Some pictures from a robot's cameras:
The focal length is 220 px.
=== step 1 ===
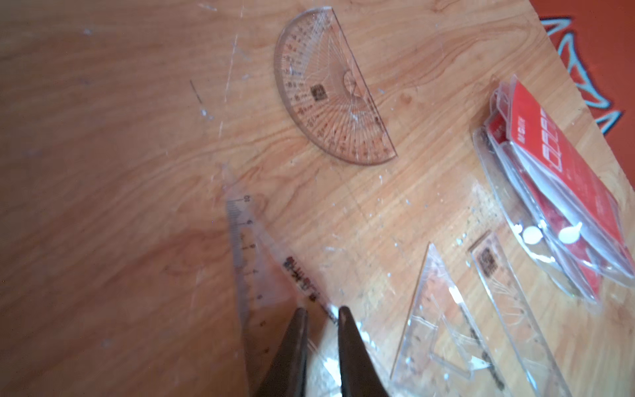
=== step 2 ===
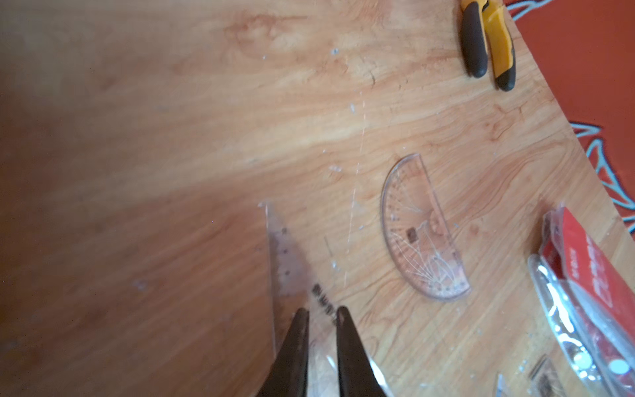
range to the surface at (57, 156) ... 90 mm
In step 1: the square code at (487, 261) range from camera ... 150 mm
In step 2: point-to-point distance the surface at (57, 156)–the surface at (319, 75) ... 137 mm
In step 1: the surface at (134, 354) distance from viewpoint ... 77 mm
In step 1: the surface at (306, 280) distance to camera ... 104 mm
